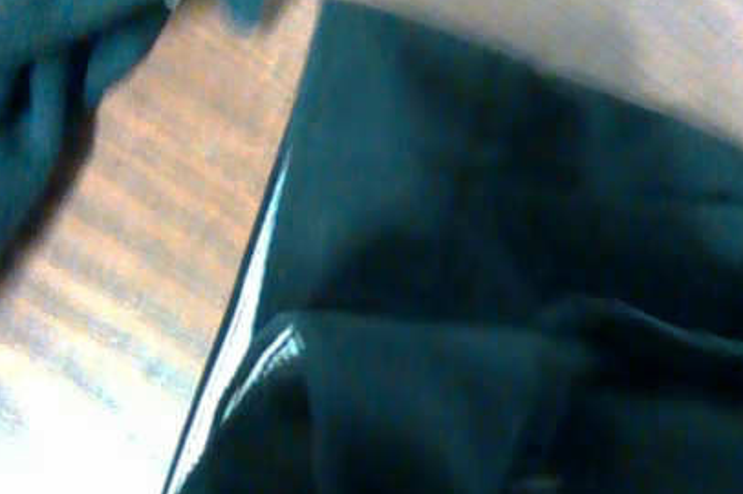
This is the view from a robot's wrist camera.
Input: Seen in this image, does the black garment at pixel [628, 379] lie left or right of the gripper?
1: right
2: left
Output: 1
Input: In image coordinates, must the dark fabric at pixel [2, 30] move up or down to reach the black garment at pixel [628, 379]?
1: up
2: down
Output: 2
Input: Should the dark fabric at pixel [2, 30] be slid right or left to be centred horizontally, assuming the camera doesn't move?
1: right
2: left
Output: 1
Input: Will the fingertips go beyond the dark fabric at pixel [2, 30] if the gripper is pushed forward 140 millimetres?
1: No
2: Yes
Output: 2
